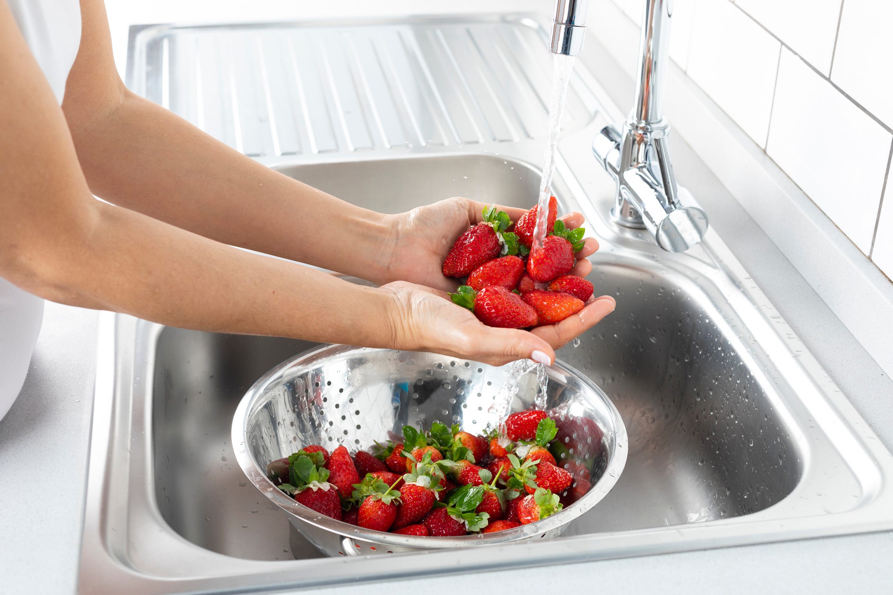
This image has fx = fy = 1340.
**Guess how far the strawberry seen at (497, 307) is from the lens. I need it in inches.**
Roughly 34.2in.

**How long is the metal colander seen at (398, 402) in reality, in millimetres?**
Roughly 273mm.

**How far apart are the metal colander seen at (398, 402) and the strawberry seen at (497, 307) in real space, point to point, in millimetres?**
Roughly 131mm.

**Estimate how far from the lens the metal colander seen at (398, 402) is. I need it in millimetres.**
Roughly 959mm.

